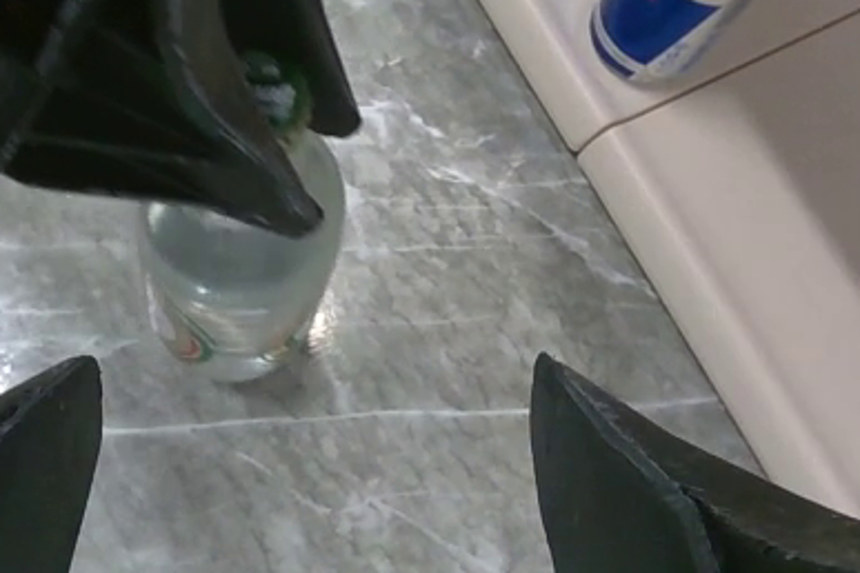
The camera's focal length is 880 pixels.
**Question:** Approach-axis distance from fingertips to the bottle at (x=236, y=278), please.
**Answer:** The bottle at (x=236, y=278) is 77 mm ahead.

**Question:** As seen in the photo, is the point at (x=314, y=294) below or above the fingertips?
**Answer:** The point at (x=314, y=294) appears above the fingertips in the photo.

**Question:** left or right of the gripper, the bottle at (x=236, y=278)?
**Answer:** Left, judging by the image.

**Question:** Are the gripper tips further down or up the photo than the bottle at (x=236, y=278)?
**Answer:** The gripper tips are further down in the photo.

